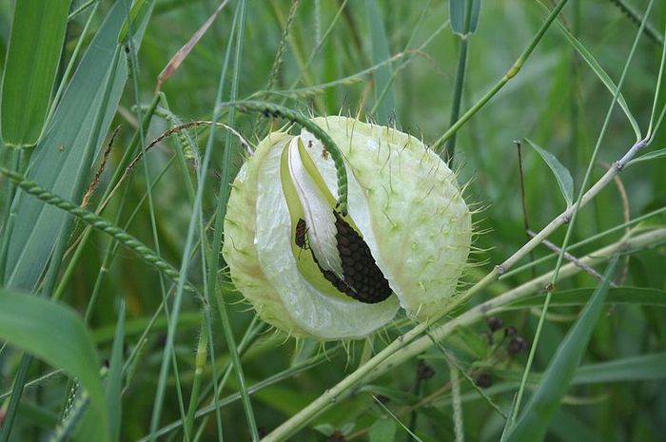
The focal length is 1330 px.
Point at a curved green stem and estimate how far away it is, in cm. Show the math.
Pixel: (311, 129)
Edge pixels: (246, 101), (346, 178)
Span in the image = √((346 - 246)² + (178 - 101)²) = 126 px
Real span ≈ 2.8 cm
Depth = focal length · real span / span in the image = 1330 · 2.8 / 126 = 29.6 cm
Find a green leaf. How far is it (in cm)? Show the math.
Pixel: (600, 76)
Edge pixels: (542, 5), (642, 137)
Span in the image = √((642 - 542)² + (137 - 5)²) = 166 px
Real span ≈ 4.5 cm
Depth = focal length · real span / span in the image = 1330 · 4.5 / 166 = 36.1 cm
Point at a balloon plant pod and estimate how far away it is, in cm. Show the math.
Pixel: (350, 240)
Edge pixels: (225, 235), (470, 227)
Span in the image = √((470 - 225)² + (235 - 227)²) = 245 px
Real span ≈ 6.1 cm
Depth = focal length · real span / span in the image = 1330 · 6.1 / 245 = 33.1 cm
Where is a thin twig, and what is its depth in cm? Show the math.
Pixel: (571, 259)
Edge pixels: (527, 231), (616, 286)
Span in the image = √((616 - 527)² + (286 - 231)²) = 105 px
Real span ≈ 2.9 cm
Depth = focal length · real span / span in the image = 1330 · 2.9 / 105 = 36.7 cm
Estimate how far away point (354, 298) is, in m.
0.345
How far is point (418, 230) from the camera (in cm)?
32.1
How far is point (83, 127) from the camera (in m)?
0.365
